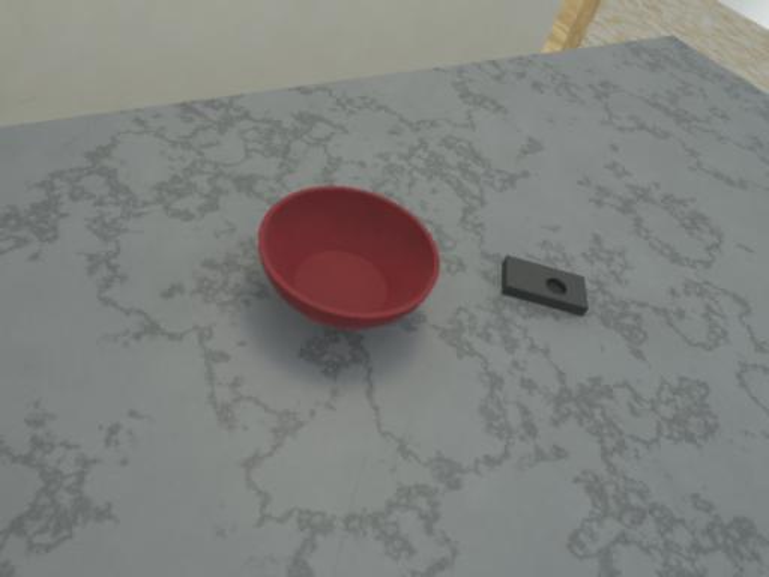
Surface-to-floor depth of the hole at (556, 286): 6 mm
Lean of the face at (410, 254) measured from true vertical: 31°
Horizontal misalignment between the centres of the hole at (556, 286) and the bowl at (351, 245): 157 mm
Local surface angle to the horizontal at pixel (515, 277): 1°
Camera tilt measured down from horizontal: 46°
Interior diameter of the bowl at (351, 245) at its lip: 105 mm
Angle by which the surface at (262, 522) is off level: 0°
